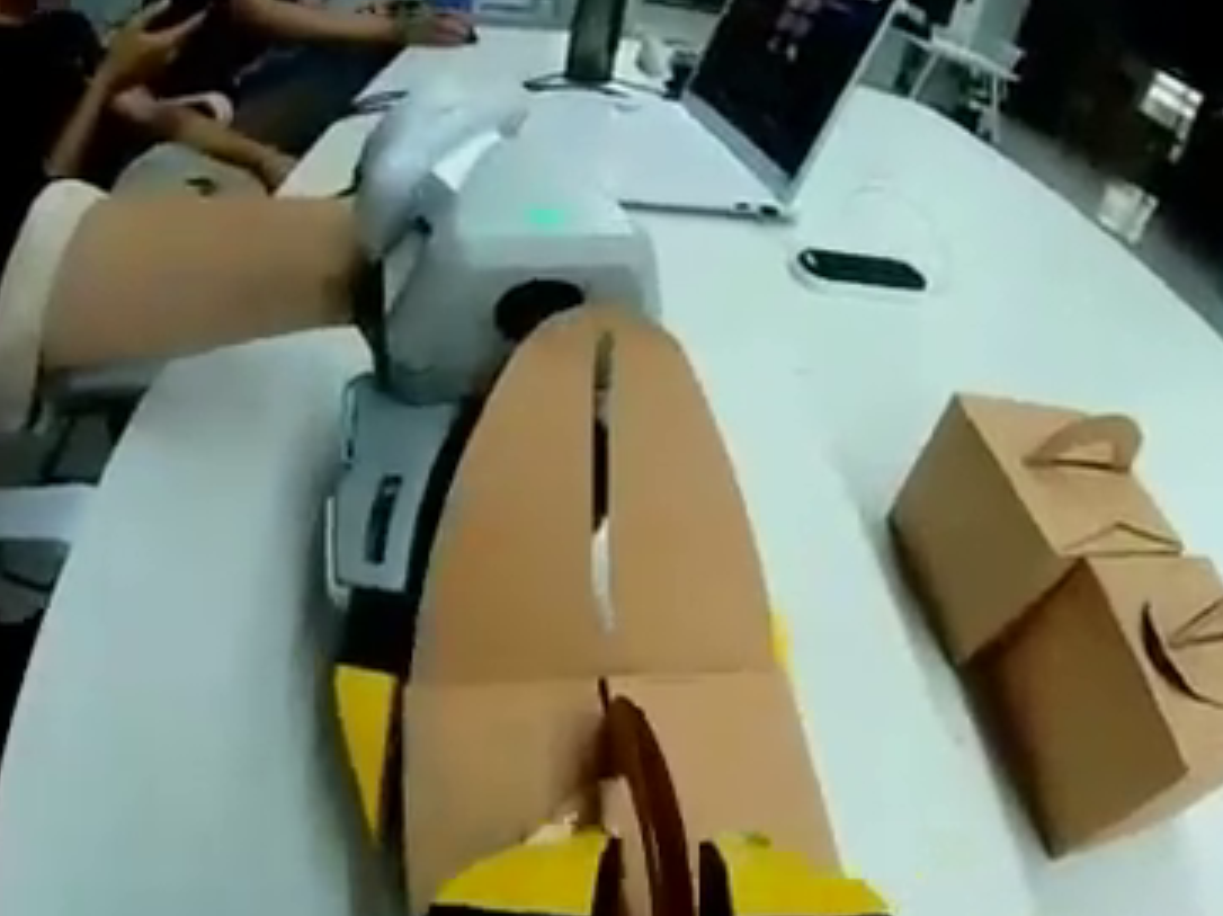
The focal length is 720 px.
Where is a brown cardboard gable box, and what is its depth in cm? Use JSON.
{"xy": [521, 650], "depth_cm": 16.3}
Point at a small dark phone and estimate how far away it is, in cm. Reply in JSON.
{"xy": [829, 265], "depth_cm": 53.8}
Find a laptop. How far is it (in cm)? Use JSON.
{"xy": [731, 147], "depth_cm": 68.6}
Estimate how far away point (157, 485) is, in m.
0.278
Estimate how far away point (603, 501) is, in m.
0.169
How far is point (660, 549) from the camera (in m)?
0.170
